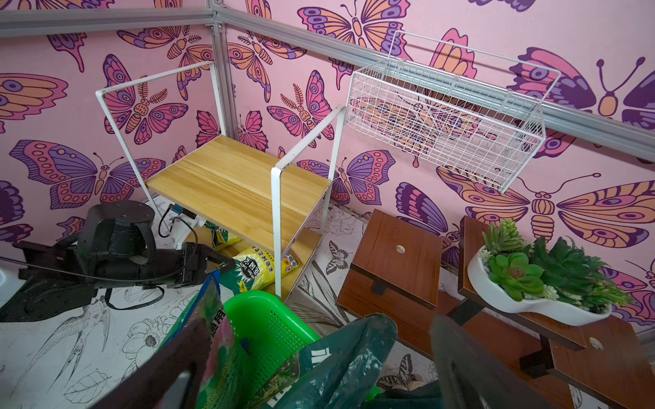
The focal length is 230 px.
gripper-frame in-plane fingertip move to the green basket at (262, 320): 11 cm left, then 29 cm down
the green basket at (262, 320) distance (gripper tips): 38 cm
